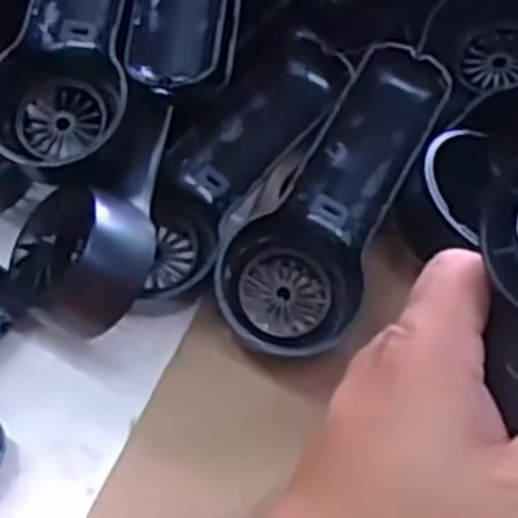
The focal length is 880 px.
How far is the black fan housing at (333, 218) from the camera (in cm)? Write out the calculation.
Opposite edges: (438, 61), (249, 344)
True size ≈ 15.0 cm
Size in the image = √((438 - 249)² + (344 - 61)²) = 340 px
Distance from the camera = focal length · true size / size in the image = 880 · 15.0 / 340 = 38.8 cm
